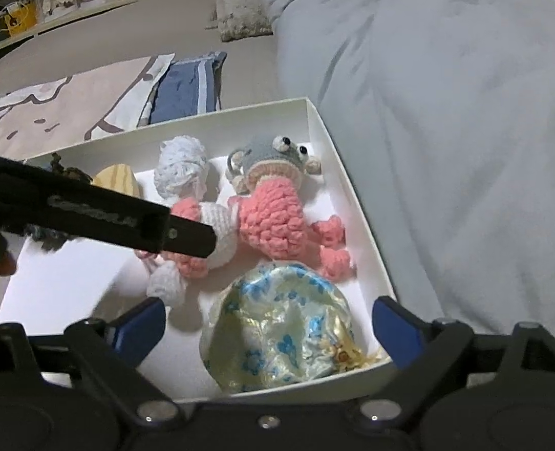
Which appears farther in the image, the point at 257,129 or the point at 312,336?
the point at 257,129

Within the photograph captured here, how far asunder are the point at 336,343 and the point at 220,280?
10.7cm

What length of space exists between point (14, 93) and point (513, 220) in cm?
82.6

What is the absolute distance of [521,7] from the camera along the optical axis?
252 mm

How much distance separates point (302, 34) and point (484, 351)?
1.411 feet

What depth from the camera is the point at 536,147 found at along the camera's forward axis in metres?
0.145

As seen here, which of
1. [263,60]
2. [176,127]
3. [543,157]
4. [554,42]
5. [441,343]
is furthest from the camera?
[263,60]

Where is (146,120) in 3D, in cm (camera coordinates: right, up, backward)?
(-16.2, 12.9, -43.8)

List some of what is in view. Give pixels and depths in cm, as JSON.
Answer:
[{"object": "blue-flowered pouch", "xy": [279, 328], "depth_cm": 21.0}, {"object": "beige printed cloth", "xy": [59, 107], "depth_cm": 52.8}]

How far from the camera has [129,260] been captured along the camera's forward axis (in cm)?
29.7

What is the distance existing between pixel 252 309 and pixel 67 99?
529 millimetres

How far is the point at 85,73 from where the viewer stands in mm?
585

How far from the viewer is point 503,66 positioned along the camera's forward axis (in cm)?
18.6

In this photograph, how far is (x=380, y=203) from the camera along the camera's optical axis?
243 mm

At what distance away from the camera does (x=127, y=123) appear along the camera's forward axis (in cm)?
43.8

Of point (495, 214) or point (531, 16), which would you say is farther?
point (531, 16)

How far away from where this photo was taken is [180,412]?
0.056 metres

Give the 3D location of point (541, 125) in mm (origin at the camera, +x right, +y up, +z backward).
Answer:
(129, 47, -149)
